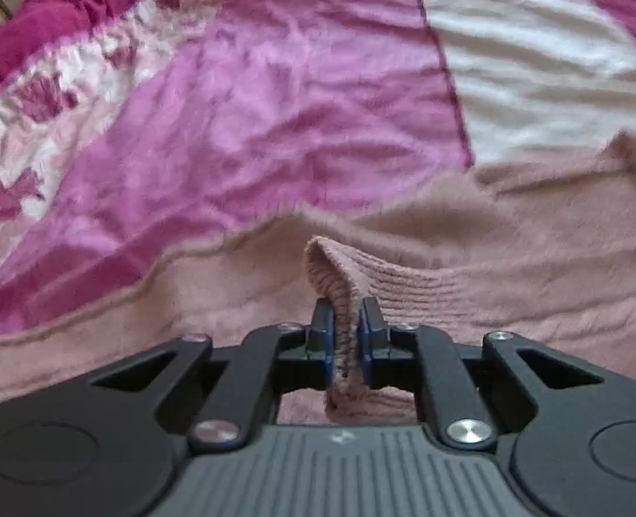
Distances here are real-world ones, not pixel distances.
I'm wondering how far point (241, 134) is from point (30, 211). Straight line: 24.8 cm.
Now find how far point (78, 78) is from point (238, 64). Around 33.2 cm, point to point.
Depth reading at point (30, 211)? Looks like 38.8 cm.
